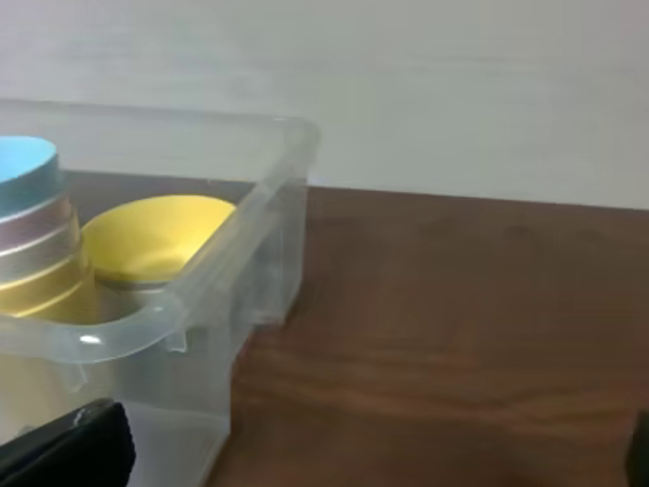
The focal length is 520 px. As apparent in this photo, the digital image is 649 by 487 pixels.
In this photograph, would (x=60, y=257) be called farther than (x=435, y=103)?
No

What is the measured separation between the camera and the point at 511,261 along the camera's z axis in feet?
1.548

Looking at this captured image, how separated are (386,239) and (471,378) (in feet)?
0.663

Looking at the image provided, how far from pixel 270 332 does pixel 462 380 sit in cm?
14.5

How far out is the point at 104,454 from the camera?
9.3 centimetres

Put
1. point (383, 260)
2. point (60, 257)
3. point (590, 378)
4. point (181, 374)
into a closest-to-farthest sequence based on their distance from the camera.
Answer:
point (181, 374)
point (60, 257)
point (590, 378)
point (383, 260)

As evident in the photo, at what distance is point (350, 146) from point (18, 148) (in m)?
0.368

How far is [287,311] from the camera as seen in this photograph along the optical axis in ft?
1.362

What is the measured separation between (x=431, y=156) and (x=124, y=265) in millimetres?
342

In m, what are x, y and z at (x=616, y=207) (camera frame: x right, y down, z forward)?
(0.332, -0.041, 0.563)

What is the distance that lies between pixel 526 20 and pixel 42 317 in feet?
1.553

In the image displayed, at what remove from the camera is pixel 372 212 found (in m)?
0.572

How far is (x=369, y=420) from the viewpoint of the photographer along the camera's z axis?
0.314 meters

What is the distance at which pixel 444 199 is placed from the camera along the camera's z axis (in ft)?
1.949

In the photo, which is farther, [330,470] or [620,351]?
[620,351]

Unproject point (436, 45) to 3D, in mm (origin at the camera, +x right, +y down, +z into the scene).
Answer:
(114, -198, 518)

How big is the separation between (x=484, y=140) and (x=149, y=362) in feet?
1.502

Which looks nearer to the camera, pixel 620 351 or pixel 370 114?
pixel 620 351

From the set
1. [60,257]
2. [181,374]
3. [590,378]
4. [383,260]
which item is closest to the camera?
[181,374]

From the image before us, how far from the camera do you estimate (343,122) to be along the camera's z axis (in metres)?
0.579

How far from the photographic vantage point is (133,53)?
0.594 m

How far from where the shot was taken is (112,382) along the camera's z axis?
0.195 m

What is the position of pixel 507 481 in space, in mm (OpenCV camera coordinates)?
(100, 130, 271)
